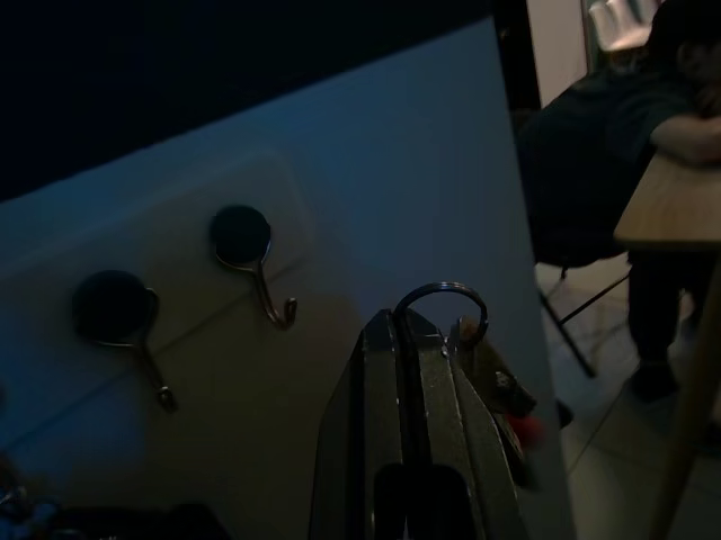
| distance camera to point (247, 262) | 14 centimetres |
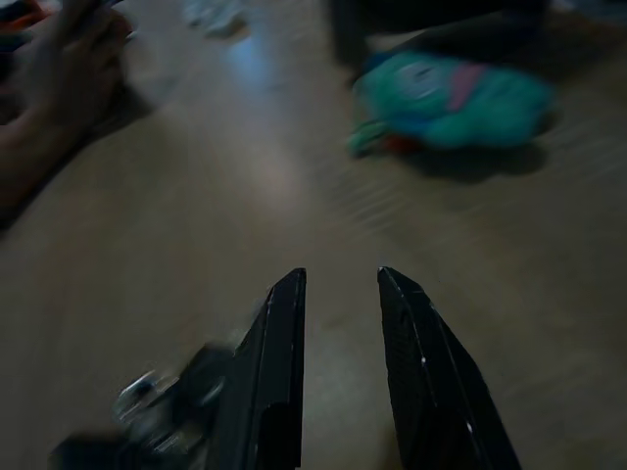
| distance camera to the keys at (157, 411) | 17 centimetres |
